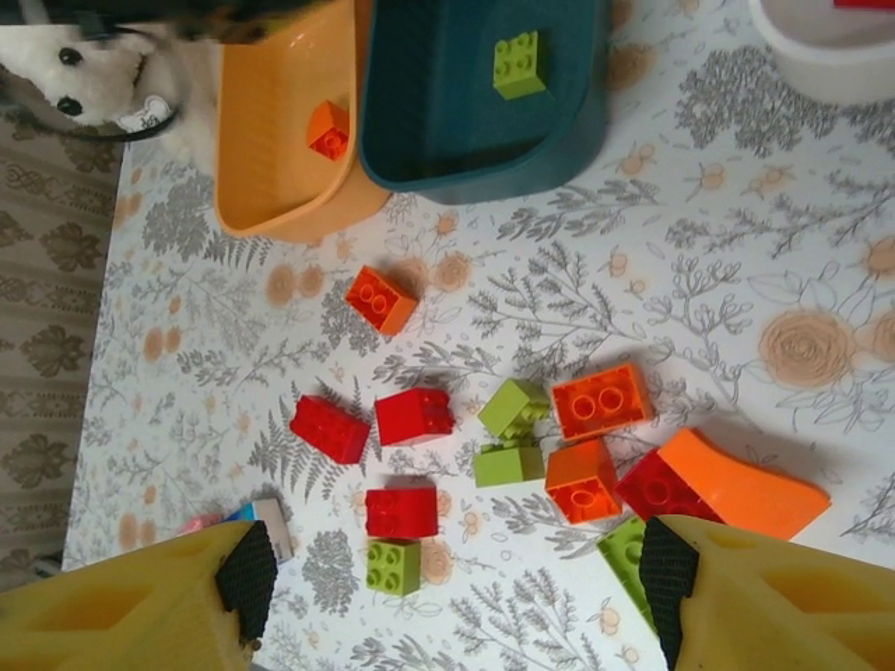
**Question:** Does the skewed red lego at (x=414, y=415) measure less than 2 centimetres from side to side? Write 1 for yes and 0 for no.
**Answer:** 0

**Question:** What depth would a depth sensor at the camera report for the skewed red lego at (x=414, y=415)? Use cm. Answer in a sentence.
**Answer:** Seen from the camera, the skewed red lego at (x=414, y=415) lies at a depth of 35.4 centimetres.

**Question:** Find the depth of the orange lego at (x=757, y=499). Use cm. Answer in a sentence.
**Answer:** From the lens, the orange lego at (x=757, y=499) is about 24.2 centimetres away.

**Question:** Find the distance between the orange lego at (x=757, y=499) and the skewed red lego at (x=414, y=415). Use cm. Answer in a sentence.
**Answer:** The direct distance between the orange lego at (x=757, y=499) and the skewed red lego at (x=414, y=415) works out to 19.7 centimetres.

